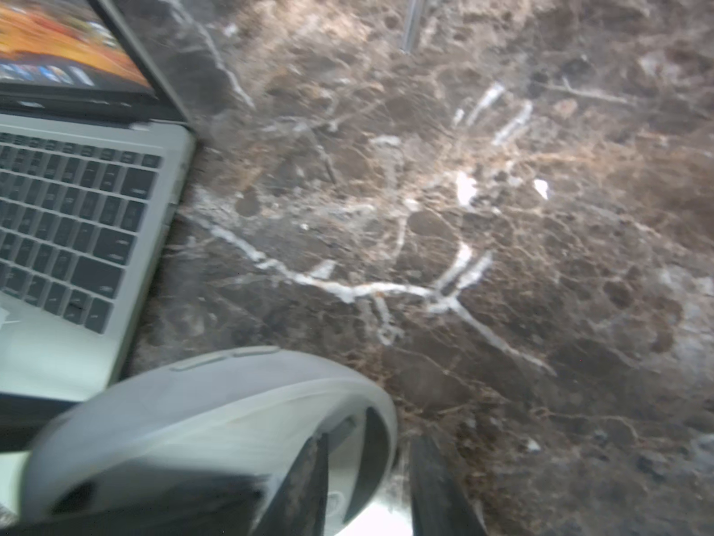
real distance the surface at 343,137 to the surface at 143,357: 156 millimetres
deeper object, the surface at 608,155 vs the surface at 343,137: the surface at 343,137
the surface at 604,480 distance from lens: 101 millimetres
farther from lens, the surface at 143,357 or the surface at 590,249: the surface at 143,357
